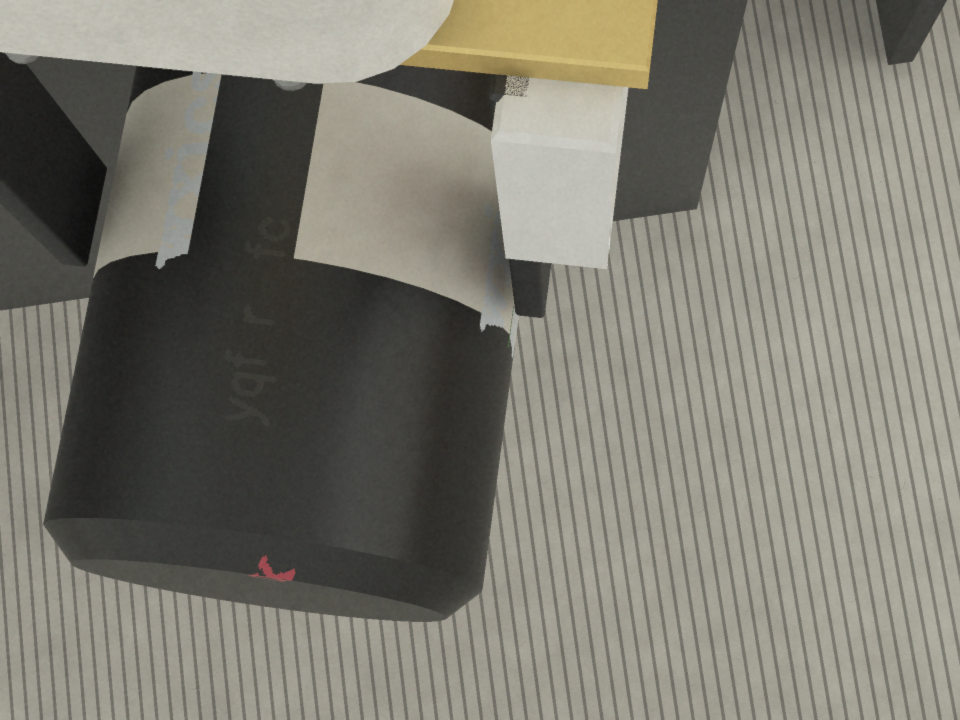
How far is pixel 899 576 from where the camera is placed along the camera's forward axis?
116.6cm

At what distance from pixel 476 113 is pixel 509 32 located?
91 mm

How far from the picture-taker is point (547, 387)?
3.974 ft

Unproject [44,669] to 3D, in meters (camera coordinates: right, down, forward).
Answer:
(-0.339, 0.241, 1.201)

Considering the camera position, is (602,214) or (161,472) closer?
(602,214)

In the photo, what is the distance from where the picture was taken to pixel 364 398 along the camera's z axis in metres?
0.258

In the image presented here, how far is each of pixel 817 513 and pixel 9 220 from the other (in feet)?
2.060

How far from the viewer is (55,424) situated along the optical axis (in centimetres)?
123.5

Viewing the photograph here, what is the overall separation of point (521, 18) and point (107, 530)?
0.119 metres

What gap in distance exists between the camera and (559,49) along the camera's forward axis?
187mm

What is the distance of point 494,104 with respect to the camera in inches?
7.62

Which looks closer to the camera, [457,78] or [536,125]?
[536,125]

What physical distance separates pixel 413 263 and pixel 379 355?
1.8cm

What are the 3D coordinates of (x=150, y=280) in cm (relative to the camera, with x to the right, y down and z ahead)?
(-5.7, -1.4, 26.6)

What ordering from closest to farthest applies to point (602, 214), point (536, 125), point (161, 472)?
point (536, 125)
point (602, 214)
point (161, 472)

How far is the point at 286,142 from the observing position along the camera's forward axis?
26.5 cm

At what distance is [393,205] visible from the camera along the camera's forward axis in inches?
10.47

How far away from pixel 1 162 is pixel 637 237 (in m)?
1.002

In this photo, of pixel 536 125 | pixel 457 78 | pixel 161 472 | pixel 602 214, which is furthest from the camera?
pixel 457 78

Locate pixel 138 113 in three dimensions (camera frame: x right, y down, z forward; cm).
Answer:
(-6.3, -4.6, 28.5)

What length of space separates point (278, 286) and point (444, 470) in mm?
43

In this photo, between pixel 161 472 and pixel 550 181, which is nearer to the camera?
pixel 550 181

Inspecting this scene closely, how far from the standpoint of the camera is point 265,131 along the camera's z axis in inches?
10.47
